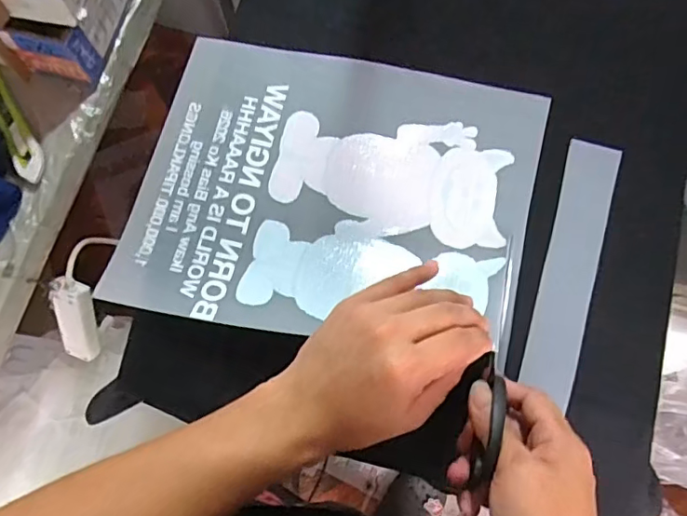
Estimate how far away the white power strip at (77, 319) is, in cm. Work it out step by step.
Opposite edges: (64, 276), (81, 360)
Real size ≈ 10.4 cm
Size in pixels = √((81 - 64)² + (360 - 276)²) = 86 px
Focal length ≈ 540 px
Distance = focal length · real size / size in pixels = 540 · 10.4 / 86 = 65.3 cm
